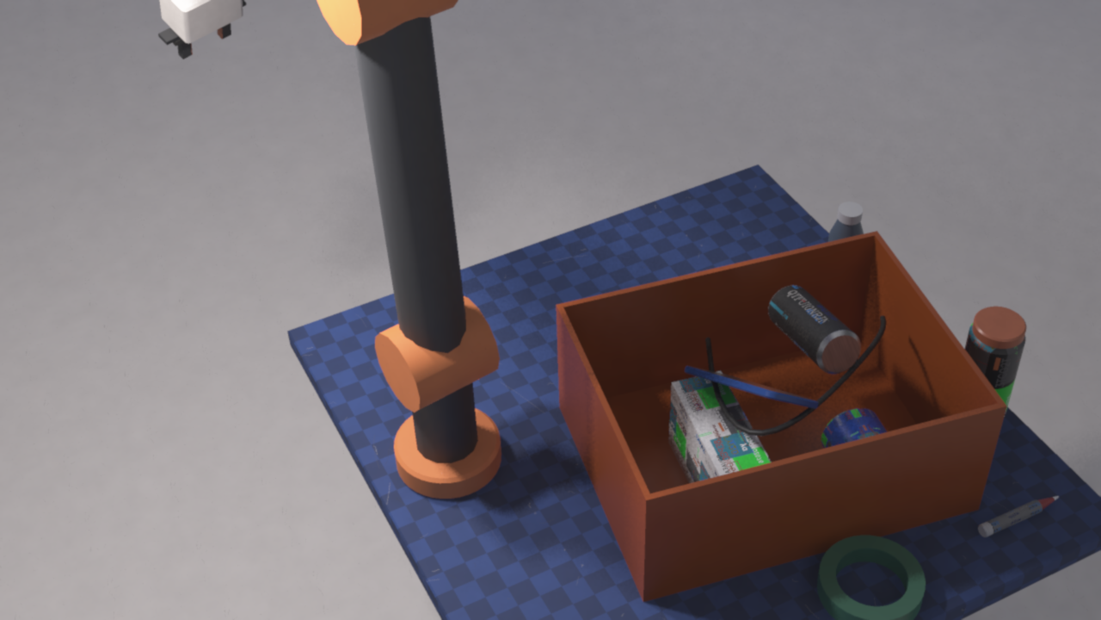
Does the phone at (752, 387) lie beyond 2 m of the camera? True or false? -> false
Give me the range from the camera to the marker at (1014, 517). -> approximately 1.62 m
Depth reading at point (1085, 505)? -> approximately 1.64 m
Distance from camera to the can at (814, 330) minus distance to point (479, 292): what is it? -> approximately -0.33 m
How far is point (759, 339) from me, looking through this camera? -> approximately 1.79 m
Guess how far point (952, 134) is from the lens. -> approximately 3.63 m
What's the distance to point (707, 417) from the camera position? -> approximately 1.61 m
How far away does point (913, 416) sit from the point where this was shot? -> approximately 1.74 m
